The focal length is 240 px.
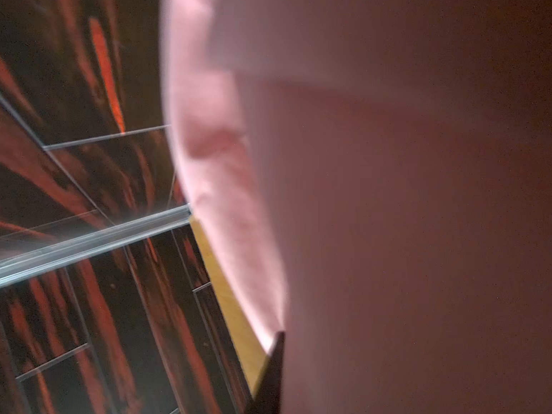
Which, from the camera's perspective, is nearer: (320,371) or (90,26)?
(320,371)

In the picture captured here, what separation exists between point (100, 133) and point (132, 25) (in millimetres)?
118

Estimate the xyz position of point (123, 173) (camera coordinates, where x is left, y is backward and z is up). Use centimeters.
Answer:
(19.1, -32.5, 4.1)

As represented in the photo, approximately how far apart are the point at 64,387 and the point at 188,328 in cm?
24.3

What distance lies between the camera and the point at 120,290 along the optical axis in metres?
0.616

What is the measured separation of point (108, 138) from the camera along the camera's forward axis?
0.245 metres

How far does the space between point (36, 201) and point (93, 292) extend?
1.239 feet

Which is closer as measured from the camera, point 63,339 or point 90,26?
point 90,26

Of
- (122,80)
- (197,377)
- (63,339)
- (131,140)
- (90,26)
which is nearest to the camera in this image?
(90,26)

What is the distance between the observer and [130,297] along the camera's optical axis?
622mm

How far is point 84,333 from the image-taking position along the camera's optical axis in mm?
572

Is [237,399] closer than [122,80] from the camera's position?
No

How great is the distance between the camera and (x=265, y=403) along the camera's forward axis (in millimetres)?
64

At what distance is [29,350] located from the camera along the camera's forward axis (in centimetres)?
53.5

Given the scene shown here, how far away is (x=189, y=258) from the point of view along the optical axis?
0.697 meters

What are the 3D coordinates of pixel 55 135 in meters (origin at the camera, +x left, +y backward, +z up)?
(0.181, -0.217, 0.055)

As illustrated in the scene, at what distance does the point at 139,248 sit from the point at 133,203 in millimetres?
236

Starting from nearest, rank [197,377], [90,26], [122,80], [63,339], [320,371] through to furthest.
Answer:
1. [320,371]
2. [90,26]
3. [122,80]
4. [63,339]
5. [197,377]

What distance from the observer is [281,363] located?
0.076 meters

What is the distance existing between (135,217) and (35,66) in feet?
1.521

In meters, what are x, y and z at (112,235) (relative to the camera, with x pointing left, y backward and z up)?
(0.386, -0.614, -0.064)

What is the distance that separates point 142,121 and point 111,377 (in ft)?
1.952

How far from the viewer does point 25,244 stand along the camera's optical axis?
1.484ft
